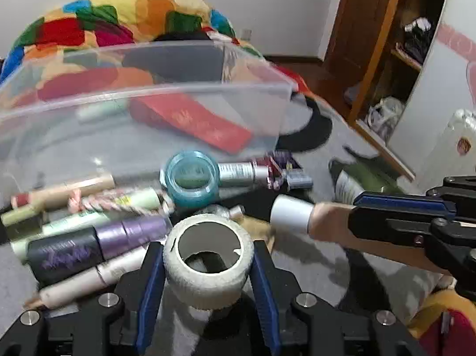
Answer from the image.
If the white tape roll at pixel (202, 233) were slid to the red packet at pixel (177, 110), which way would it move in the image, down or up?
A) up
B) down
A
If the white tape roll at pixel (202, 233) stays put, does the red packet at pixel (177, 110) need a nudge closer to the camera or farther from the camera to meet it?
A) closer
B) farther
A
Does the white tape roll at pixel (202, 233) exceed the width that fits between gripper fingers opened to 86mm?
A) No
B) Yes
A
